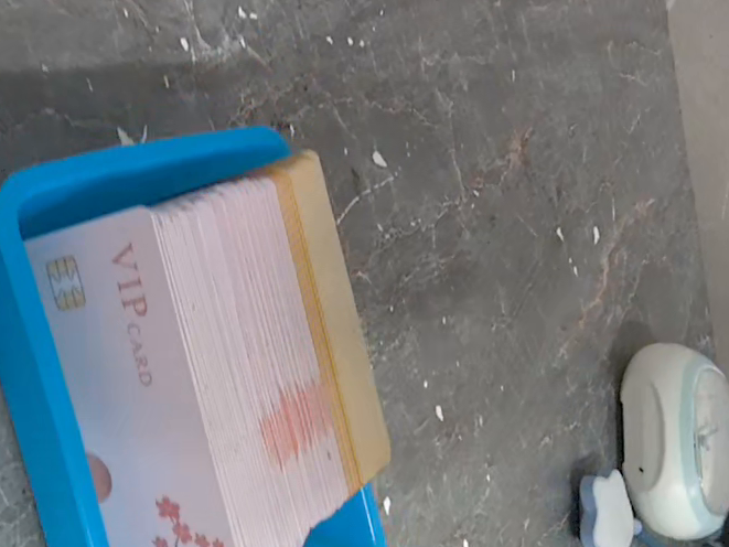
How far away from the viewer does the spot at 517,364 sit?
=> Around 38.6 cm.
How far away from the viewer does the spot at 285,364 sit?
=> Around 18.5 cm.
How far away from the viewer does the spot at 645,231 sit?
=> Around 53.5 cm.
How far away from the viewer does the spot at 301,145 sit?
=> Around 27.7 cm.
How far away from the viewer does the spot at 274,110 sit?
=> Around 26.7 cm.
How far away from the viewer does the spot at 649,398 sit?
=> Around 45.7 cm.
